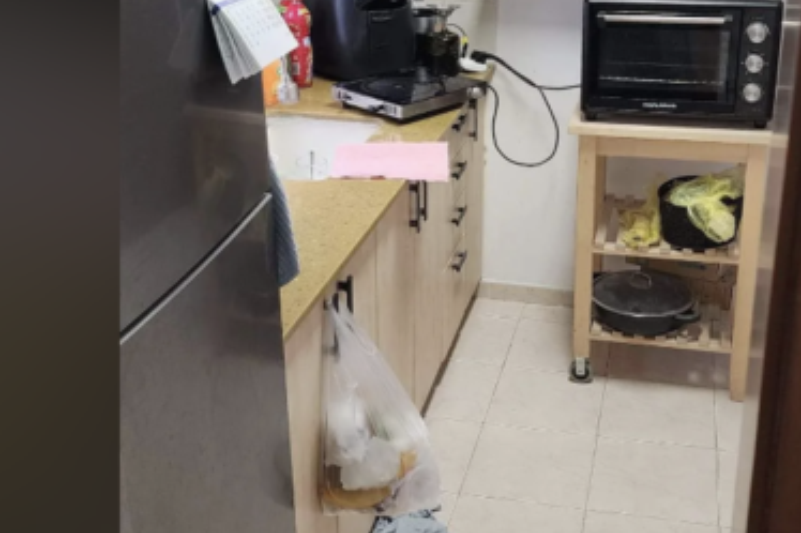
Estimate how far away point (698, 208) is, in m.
3.145
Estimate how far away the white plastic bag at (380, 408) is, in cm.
193.5
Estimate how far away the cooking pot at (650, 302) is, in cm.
328.5
